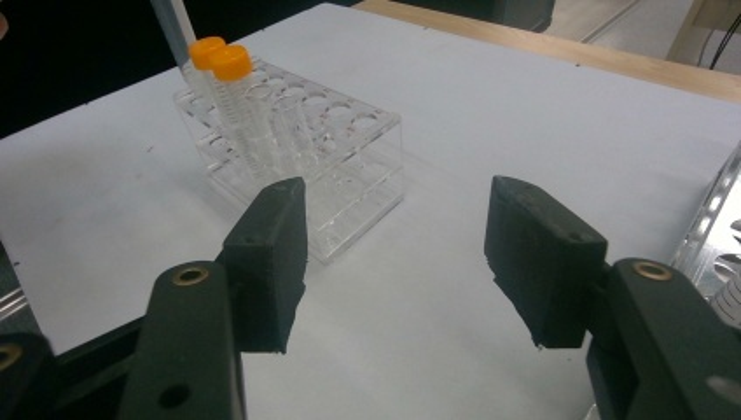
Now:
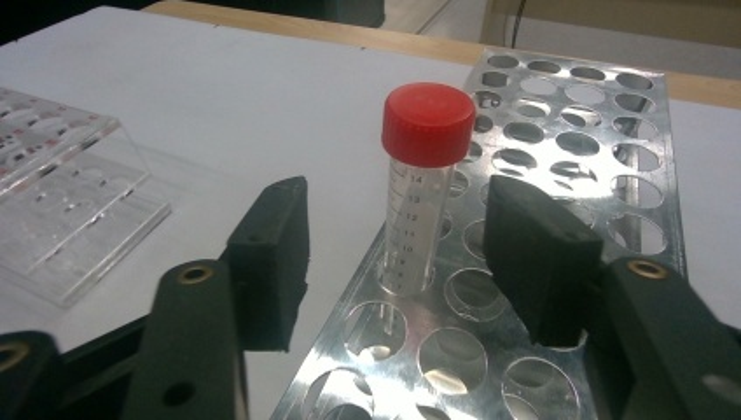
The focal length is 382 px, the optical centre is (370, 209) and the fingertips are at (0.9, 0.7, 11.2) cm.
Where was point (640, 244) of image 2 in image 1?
out of view
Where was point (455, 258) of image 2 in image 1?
out of view
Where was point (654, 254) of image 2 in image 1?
out of view
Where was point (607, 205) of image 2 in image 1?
out of view
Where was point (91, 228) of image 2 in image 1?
[353, 206]
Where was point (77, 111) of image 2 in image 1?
[364, 104]
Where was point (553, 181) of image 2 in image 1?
out of view
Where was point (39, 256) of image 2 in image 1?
[323, 223]
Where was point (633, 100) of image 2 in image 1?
out of view
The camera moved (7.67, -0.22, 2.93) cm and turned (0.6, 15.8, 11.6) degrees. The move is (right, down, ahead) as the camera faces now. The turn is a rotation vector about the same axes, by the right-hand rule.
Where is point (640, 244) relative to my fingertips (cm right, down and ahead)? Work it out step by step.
Same point in image 1: out of view, so can't triangulate
Depth ≈ 13.4 cm
Right of the camera = (x - centre x) * depth / focal length = (640 - 370) * 13.4 / 382 = 9.5 cm
Down from the camera = (y - centre y) * depth / focal length = (244 - 209) * 13.4 / 382 = 1.2 cm
From the fingertips = (right, down, depth) - fingertips = (9.5, 1.2, 13.4) - (0.9, 0.7, 11.2) = (8.6, 0.5, 2.2) cm
Between the fingers? no
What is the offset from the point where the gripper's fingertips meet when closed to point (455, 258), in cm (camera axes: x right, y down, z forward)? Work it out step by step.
Same point in image 1: out of view, so can't triangulate
Depth ≈ 13.1 cm
Right of the camera = (x - centre x) * depth / focal length = (455 - 370) * 13.1 / 382 = 2.9 cm
Down from the camera = (y - centre y) * depth / focal length = (258 - 209) * 13.1 / 382 = 1.7 cm
From the fingertips = (right, down, depth) - fingertips = (2.9, 1.7, 13.1) - (0.9, 0.7, 11.2) = (2.0, 1.0, 1.9) cm
Between the fingers? maybe
